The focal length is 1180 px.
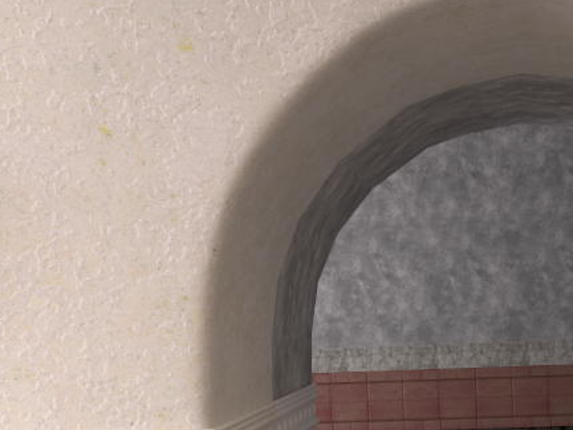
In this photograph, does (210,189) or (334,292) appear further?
(334,292)

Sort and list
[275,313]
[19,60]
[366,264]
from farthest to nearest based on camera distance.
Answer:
1. [366,264]
2. [275,313]
3. [19,60]

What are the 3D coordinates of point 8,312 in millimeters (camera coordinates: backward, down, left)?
(-4957, 406, 1136)

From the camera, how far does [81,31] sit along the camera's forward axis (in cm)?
453

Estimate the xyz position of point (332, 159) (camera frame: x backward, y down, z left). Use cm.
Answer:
(-594, -27, -23)

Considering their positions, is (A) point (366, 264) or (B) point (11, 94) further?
(A) point (366, 264)

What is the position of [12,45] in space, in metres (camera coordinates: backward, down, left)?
(-4.61, -0.62, 1.02)

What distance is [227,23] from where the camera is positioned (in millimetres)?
4437

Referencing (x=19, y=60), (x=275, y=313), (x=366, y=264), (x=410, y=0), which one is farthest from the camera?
(x=366, y=264)

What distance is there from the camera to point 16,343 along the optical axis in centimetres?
496

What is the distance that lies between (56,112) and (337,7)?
1180 millimetres

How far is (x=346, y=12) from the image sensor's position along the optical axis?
435 cm

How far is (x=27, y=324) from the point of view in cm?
495

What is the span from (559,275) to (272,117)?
27.8ft

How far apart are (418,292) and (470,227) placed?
926 mm

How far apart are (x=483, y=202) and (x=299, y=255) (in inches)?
243

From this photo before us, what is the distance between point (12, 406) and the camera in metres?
4.98

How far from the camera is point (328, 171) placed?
19.8 ft

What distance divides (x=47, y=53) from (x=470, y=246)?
334 inches

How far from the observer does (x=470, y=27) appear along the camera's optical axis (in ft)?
15.8

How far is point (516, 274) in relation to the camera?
41.1 ft

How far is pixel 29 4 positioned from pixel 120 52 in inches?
14.0

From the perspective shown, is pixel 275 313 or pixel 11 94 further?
pixel 275 313
